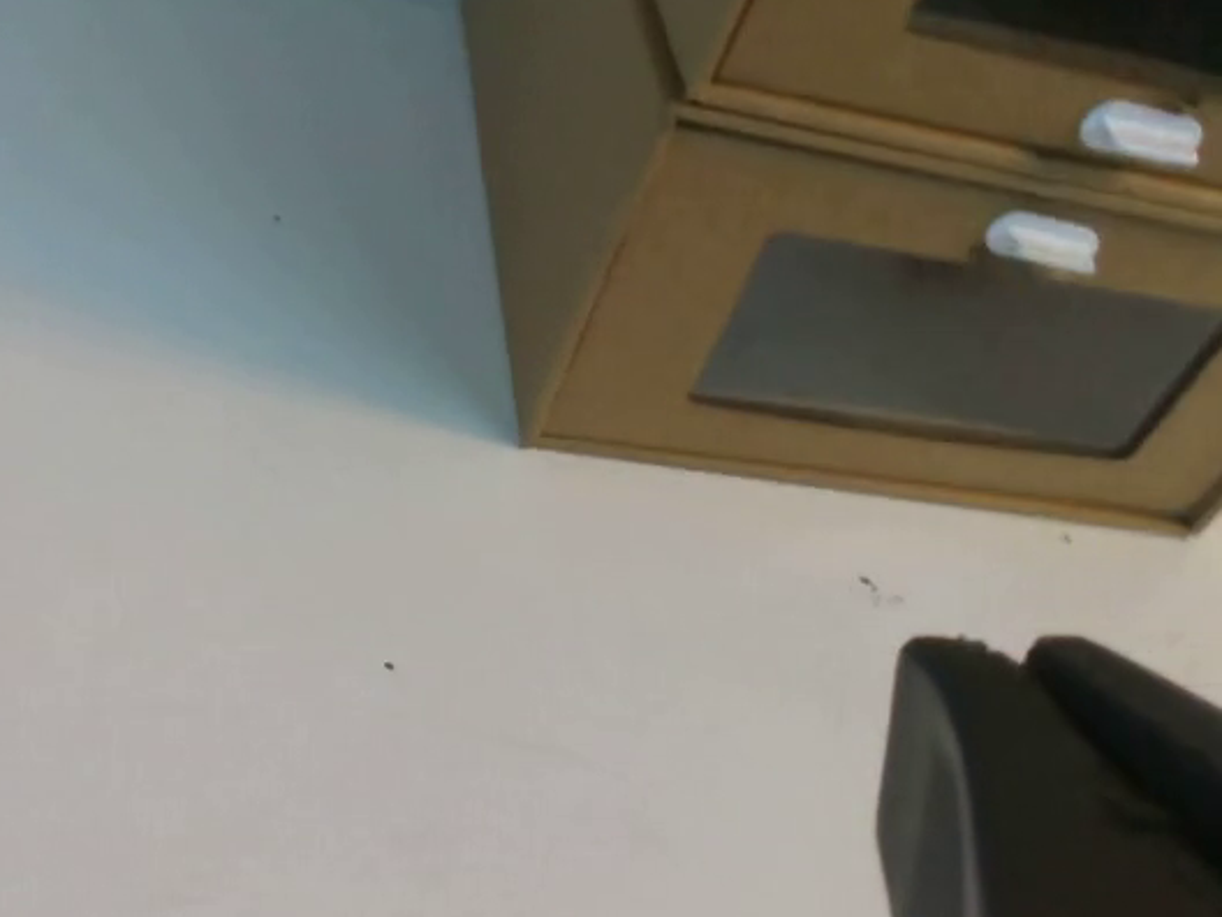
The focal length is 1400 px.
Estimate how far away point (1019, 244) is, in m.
0.465
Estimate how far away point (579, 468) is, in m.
0.513
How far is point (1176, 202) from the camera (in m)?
0.464
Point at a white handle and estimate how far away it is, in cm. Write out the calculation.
Location: (1024, 237)
Edge pixels: (988, 228), (1099, 254)
Size in the image = √((1099 − 988)² + (254 − 228)²) = 114 px
Actual size ≈ 4.0 cm
Distance = focal length × actual size ÷ size in the image = 1400 × 4.0 ÷ 114 = 49.1 cm
